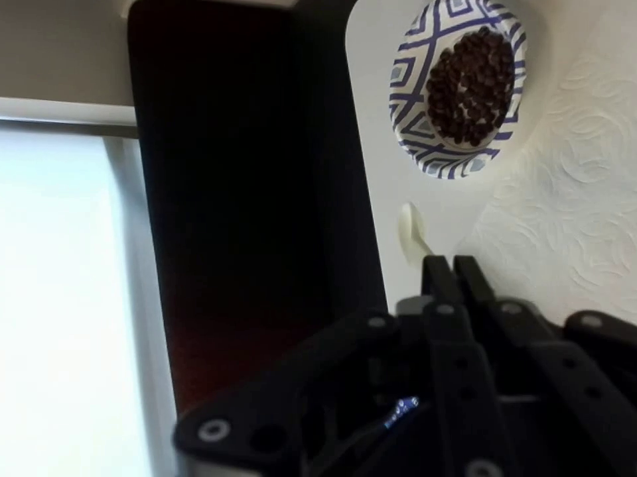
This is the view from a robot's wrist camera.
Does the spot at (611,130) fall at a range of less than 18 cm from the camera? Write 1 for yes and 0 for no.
0

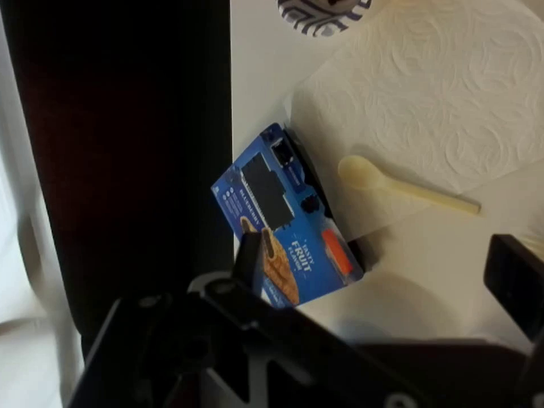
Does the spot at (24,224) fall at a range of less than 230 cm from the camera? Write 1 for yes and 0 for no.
1

